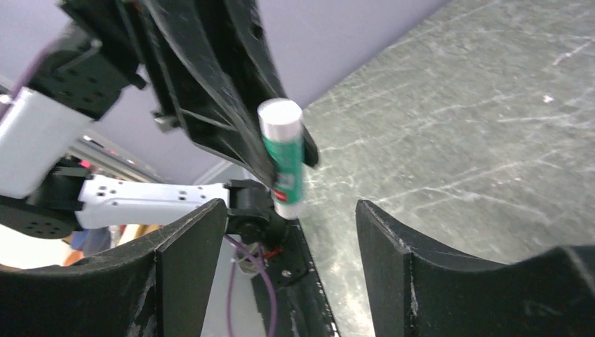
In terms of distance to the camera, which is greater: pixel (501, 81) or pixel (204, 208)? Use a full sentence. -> Looking at pixel (501, 81) and pixel (204, 208), the one further back is pixel (501, 81).
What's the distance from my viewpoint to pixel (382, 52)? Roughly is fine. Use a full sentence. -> In this image, the depth of pixel (382, 52) is roughly 68 centimetres.
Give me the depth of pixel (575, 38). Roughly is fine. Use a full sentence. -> Measured from the camera, pixel (575, 38) is 46 centimetres away.
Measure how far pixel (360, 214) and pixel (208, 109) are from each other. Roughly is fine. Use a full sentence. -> The 3D distance between pixel (360, 214) and pixel (208, 109) comes to 11 centimetres.
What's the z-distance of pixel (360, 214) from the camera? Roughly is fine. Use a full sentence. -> Measured from the camera, pixel (360, 214) is 13 centimetres away.
